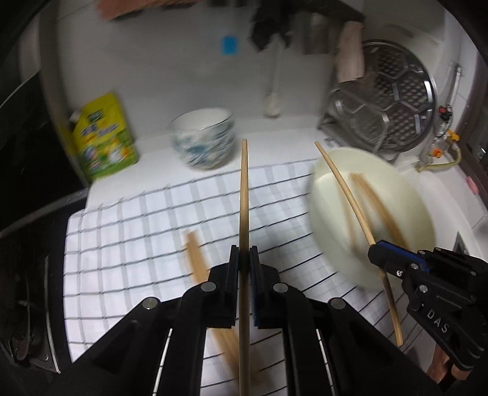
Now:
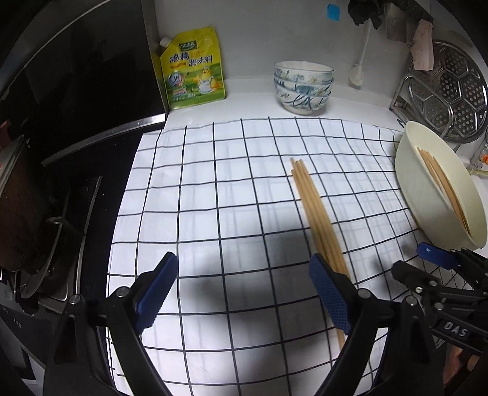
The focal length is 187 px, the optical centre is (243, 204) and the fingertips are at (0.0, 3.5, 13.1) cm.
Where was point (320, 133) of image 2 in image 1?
[215, 194]
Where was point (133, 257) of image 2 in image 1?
[80, 329]
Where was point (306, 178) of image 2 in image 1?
[197, 251]
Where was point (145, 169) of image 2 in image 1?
[75, 254]
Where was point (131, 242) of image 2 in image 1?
[76, 318]
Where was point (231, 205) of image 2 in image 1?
[135, 286]
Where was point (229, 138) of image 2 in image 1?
[133, 216]
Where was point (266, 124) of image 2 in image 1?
[163, 196]
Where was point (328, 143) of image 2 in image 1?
[224, 203]
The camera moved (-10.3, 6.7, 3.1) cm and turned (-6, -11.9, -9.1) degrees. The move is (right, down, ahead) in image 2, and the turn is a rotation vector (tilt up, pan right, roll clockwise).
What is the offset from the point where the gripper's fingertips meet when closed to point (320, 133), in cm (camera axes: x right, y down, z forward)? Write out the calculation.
Same point in image 1: (215, 194)
Lens distortion: too large to triangulate
Estimated depth ~ 28.7 cm
Right of the camera ~ 13.2 cm
Down from the camera ~ -12.2 cm
Offset = (right, down, depth) - fingertips = (13.2, -12.2, 28.7) - (0.0, 3.5, 13.1) = (13.2, -15.7, 15.6) cm
Between the fingers? no
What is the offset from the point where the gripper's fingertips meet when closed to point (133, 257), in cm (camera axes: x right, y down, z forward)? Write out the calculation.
Same point in image 1: (80, 329)
Lens distortion: too large to triangulate
Estimated depth ~ 17.4 cm
Right of the camera ~ -12.1 cm
Down from the camera ~ 5.9 cm
Offset = (right, down, depth) - fingertips = (-12.1, 5.9, 17.4) - (0.0, 3.5, 13.1) = (-12.1, 2.4, 4.3) cm
Between the fingers? no
